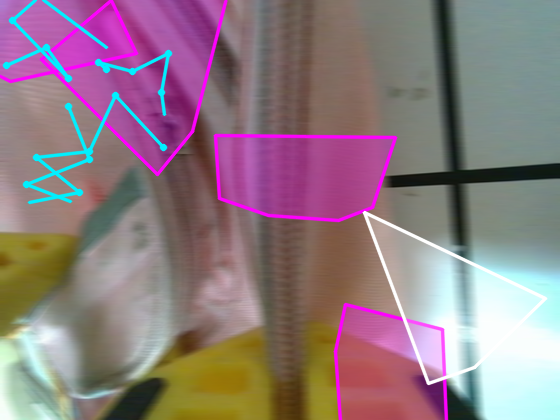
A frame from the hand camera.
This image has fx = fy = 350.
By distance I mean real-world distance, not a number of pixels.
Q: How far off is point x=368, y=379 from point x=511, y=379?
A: 0.068m
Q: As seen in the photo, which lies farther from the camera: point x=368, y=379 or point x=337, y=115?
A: point x=337, y=115
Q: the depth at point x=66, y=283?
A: 0.151m
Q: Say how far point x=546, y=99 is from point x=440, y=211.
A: 0.038m
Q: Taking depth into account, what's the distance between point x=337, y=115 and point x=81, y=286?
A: 0.126m
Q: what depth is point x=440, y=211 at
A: 0.105m
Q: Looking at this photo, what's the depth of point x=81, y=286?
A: 0.147m
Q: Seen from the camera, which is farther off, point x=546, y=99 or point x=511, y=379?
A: point x=511, y=379
